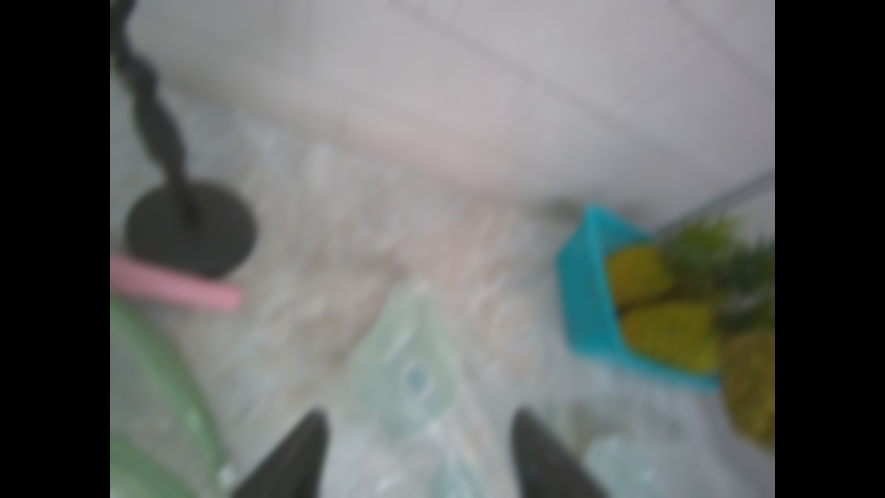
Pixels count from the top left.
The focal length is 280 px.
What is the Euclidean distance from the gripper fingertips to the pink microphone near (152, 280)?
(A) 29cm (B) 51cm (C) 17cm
(A) 29cm
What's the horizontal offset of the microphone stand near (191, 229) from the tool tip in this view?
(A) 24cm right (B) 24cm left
(B) 24cm left
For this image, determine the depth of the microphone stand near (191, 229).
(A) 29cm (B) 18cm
(A) 29cm
